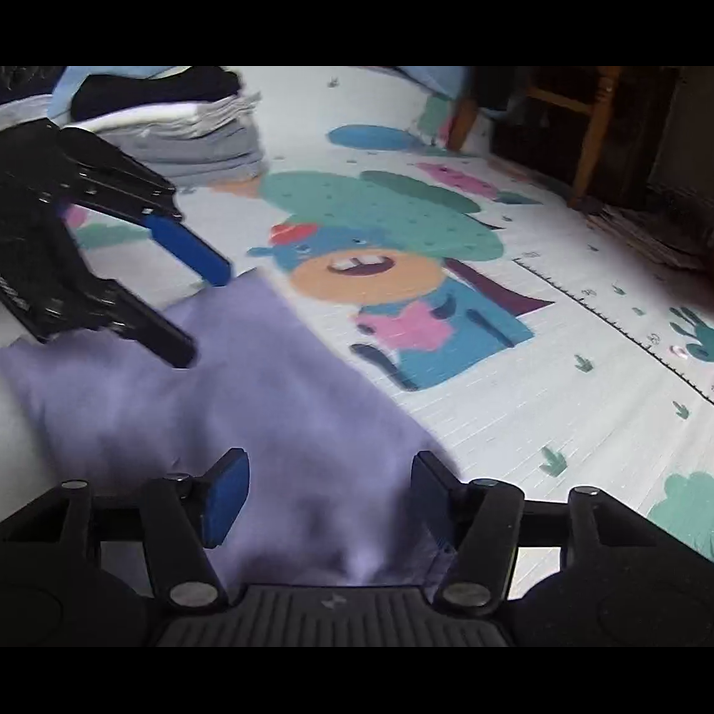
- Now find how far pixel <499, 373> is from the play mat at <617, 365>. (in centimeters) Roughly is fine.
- 15 cm
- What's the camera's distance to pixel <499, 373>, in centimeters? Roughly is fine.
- 34 cm
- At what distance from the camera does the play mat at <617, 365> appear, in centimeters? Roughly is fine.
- 39 cm
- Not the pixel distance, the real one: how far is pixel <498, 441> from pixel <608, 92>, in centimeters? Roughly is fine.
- 87 cm
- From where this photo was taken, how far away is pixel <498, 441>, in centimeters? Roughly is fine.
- 28 cm
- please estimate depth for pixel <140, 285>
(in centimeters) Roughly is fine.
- 35 cm
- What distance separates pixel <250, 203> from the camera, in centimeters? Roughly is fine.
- 53 cm
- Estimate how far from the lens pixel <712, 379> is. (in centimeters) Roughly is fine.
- 42 cm
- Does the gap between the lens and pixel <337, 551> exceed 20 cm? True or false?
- false
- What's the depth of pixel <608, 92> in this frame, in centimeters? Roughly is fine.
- 75 cm
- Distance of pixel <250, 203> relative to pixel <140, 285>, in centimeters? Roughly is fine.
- 23 cm
